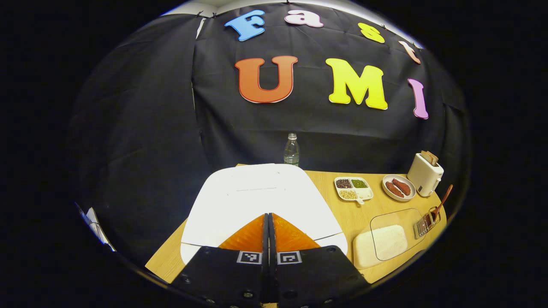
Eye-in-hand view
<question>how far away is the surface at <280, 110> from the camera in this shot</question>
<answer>About 65.4 centimetres.</answer>
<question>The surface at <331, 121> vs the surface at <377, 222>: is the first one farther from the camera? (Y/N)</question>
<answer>Y.</answer>
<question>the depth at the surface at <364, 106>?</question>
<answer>About 56.2 centimetres.</answer>
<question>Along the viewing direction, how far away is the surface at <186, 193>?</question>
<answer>About 69.5 centimetres.</answer>
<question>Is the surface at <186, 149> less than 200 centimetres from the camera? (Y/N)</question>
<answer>Y.</answer>
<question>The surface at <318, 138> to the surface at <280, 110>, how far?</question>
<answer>About 25.5 centimetres.</answer>
